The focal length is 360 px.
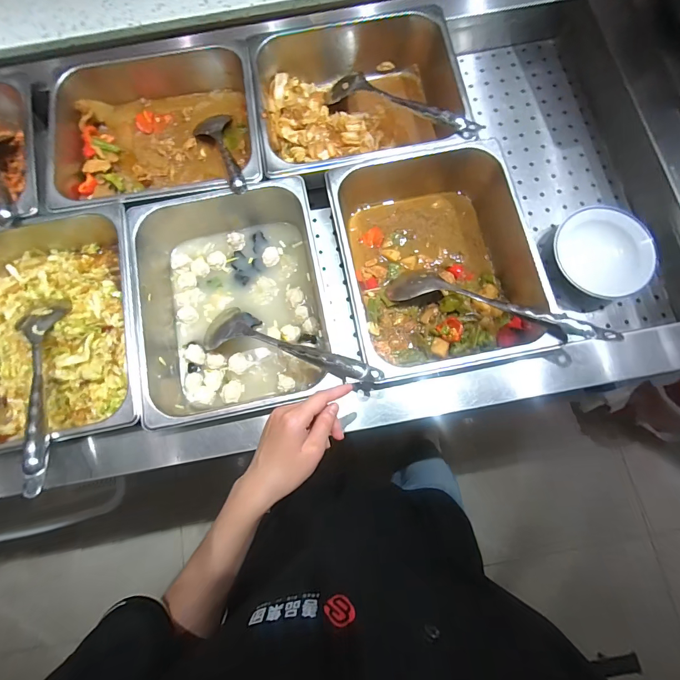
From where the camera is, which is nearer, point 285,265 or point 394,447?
point 285,265

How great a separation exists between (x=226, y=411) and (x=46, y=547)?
138.6cm

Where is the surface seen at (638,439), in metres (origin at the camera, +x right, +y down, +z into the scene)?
(1.089, 0.359, 1.344)

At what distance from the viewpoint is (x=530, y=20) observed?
65.1 centimetres

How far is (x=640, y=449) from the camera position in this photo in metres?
1.30

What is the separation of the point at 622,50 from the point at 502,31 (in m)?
0.20

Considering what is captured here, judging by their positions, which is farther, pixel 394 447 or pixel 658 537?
pixel 658 537

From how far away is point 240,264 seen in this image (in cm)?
58.7

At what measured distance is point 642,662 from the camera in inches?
46.15

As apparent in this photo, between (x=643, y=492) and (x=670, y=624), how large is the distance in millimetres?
390

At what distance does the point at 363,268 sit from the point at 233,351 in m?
0.24

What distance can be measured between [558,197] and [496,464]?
3.275ft

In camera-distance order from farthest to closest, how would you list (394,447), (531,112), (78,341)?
(394,447) > (531,112) > (78,341)

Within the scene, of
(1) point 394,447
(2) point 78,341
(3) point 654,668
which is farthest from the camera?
(3) point 654,668

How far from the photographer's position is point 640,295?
22.24 inches

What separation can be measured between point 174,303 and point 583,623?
1.57 metres

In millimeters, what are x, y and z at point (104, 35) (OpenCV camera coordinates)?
(-390, -503, 581)

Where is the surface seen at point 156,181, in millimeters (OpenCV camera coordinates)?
(-303, -263, 588)

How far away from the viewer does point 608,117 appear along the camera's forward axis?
612 mm

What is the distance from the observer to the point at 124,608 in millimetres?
306

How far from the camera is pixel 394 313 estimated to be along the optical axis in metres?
0.56

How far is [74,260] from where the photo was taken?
0.57m

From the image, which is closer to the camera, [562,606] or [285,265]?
[285,265]
